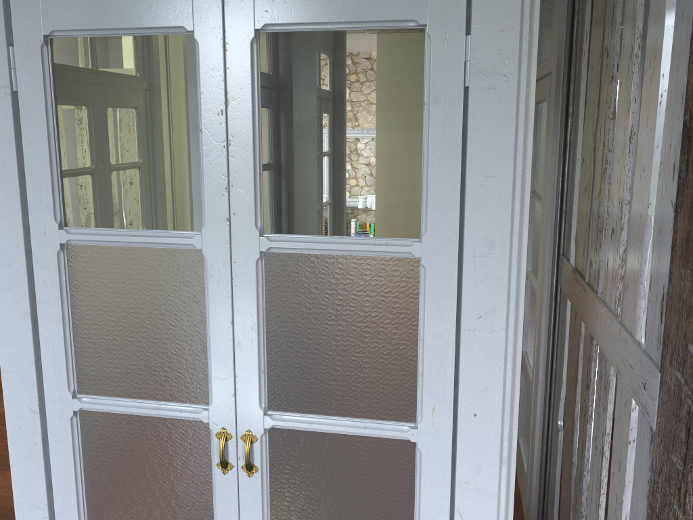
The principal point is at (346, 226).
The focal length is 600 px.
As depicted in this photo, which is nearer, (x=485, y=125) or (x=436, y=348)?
(x=485, y=125)

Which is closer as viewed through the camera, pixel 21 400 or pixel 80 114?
pixel 80 114

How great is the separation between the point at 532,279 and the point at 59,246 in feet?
7.14

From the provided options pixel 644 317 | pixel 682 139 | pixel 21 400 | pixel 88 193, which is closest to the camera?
pixel 682 139

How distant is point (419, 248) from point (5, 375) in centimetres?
110

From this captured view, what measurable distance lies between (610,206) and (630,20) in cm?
46

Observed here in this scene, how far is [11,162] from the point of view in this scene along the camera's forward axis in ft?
4.65

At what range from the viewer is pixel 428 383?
4.39 ft

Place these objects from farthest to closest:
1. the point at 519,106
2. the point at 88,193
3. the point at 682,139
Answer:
1. the point at 88,193
2. the point at 519,106
3. the point at 682,139

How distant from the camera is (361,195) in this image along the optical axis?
1.31 metres

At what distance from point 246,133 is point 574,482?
1.57m

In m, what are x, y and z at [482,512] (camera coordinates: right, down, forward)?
(0.31, 0.64, 1.35)

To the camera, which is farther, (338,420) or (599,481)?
(599,481)

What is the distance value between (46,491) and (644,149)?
5.53 feet

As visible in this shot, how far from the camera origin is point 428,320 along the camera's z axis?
51.7 inches

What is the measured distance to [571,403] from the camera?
1984mm

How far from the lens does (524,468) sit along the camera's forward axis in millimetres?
2922

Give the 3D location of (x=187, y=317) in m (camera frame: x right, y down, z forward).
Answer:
(-0.38, 0.22, 1.43)

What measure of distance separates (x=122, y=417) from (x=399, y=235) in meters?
0.85

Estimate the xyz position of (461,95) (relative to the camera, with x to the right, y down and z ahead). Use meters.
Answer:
(0.24, -0.27, 1.22)

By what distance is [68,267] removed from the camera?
1.47m

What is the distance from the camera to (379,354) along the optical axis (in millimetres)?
1363

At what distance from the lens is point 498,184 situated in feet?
4.03
